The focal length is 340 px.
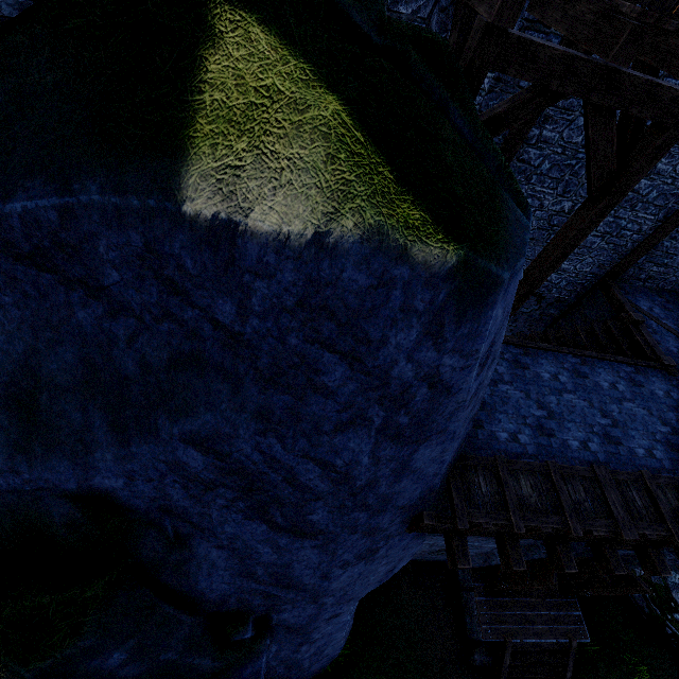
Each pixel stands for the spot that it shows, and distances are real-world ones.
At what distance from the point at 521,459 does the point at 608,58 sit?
5544 millimetres

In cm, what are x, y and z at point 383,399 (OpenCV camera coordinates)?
(43, 59, 333)

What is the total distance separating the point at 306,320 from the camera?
2838mm

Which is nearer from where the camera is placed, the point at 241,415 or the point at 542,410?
the point at 241,415

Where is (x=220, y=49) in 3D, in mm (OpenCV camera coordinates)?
(-909, -2210, 2586)

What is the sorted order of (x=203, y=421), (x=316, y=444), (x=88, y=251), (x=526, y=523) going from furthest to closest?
(x=526, y=523)
(x=316, y=444)
(x=203, y=421)
(x=88, y=251)

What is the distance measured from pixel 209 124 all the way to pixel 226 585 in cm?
548

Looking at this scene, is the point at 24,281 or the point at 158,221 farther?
the point at 24,281

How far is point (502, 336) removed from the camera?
4.26m

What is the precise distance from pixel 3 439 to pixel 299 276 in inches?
133

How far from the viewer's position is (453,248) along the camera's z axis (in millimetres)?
2682

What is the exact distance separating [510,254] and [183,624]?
607cm

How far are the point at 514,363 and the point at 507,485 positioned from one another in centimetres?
279

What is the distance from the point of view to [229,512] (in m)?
4.01

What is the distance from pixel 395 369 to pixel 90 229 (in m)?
2.78

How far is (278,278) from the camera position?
2697 mm

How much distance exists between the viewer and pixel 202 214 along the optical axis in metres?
2.55

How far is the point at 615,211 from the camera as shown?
8.67 metres

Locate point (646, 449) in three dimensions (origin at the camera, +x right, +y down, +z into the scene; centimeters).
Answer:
(607, 217, 671)

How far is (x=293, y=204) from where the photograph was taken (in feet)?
8.27

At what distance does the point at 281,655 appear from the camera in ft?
20.8

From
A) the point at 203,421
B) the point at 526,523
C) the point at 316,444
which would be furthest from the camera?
the point at 526,523

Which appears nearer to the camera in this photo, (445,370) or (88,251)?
(88,251)
